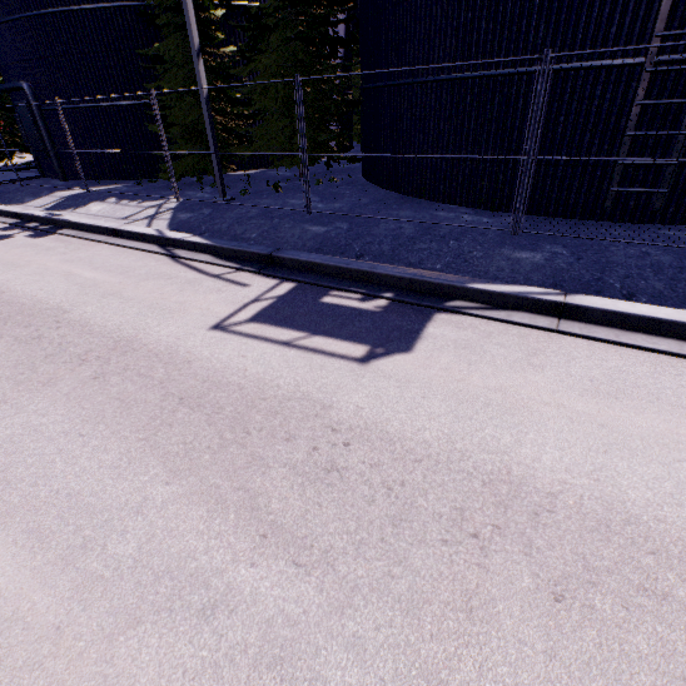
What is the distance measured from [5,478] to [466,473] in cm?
402

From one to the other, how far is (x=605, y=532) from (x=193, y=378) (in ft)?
13.6

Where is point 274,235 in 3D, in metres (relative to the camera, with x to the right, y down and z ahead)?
(-1.66, -2.59, 9.64)

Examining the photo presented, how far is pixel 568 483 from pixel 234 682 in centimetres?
273

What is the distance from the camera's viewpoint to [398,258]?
8140 millimetres

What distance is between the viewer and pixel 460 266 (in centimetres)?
774

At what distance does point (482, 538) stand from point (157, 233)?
9.15m

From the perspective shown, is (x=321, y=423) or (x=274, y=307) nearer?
(x=321, y=423)

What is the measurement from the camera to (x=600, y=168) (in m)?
8.62

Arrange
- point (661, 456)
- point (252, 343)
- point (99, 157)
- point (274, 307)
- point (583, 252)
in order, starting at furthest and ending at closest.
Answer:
point (99, 157) → point (583, 252) → point (274, 307) → point (252, 343) → point (661, 456)

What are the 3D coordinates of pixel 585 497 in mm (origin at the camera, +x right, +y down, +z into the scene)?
(1866, 1194, 3142)

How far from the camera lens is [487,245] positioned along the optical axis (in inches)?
321

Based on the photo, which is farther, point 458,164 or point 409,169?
point 409,169

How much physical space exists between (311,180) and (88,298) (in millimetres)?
10678

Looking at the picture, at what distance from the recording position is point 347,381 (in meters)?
4.53

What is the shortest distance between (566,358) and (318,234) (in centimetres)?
609

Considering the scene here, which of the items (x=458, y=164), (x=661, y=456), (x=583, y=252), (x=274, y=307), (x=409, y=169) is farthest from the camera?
(x=409, y=169)

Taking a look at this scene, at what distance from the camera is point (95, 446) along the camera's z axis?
379 centimetres

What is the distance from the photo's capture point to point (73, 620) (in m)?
2.49

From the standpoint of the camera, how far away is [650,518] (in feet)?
9.75

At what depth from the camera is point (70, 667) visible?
2.28 metres

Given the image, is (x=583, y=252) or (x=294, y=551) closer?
(x=294, y=551)

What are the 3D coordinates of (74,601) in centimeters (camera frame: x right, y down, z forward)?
(-176, 169, 259)
